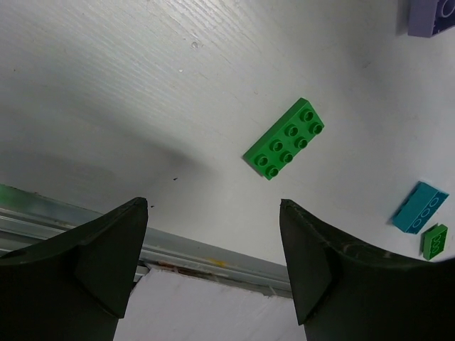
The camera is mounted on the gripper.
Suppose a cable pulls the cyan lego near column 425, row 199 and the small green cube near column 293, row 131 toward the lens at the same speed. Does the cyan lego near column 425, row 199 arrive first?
no
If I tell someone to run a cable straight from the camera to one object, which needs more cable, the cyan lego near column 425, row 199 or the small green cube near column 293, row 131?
the cyan lego
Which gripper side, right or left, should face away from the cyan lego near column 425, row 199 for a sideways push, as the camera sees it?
left
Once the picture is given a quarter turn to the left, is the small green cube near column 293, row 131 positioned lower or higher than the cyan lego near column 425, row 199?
lower
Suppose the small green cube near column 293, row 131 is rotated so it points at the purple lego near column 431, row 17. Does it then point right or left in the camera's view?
right
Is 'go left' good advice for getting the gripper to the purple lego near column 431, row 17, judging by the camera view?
no
